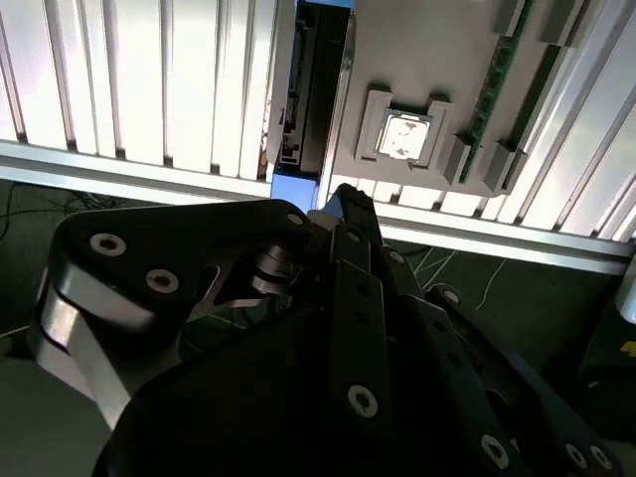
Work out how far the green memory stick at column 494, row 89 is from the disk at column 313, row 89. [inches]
7.2 in.
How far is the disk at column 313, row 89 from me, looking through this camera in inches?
6.1 in.
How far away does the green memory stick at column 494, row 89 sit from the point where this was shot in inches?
10.9 in.
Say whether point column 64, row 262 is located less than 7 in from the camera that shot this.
Yes.
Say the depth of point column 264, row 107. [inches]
12.2 in.
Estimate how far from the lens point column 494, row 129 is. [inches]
12.3 in.
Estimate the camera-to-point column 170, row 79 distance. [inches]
11.8 in.
